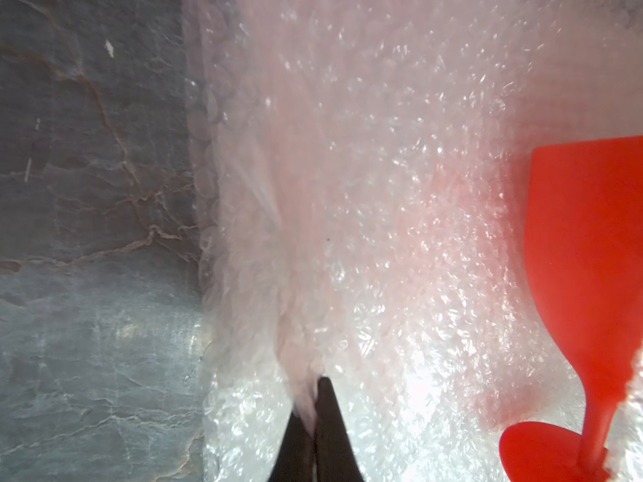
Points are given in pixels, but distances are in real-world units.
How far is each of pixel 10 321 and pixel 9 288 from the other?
0.047 ft

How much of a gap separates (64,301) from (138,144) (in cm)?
7.5

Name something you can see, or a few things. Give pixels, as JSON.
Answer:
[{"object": "red goblet", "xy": [607, 250]}, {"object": "bubble wrap", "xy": [369, 188]}]

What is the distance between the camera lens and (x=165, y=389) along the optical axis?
0.138 meters

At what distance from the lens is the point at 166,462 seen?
0.473ft

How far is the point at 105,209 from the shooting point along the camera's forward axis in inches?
4.65

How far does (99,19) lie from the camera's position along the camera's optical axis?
4.20 inches

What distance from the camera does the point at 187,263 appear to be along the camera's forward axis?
0.430ft

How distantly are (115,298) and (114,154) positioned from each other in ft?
0.203

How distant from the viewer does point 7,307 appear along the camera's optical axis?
114 millimetres

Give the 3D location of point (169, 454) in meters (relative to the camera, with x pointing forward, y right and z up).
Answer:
(0.144, -0.082, -0.108)

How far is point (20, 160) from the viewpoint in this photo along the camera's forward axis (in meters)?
0.107

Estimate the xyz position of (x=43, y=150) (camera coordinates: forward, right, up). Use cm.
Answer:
(10.9, -11.6, 3.5)

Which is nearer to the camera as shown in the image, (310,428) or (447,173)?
(310,428)

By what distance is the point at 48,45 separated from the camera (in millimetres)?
104

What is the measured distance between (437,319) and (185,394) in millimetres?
136

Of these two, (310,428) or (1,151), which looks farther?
(1,151)

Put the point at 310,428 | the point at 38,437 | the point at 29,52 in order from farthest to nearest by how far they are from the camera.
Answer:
the point at 38,437 > the point at 29,52 > the point at 310,428
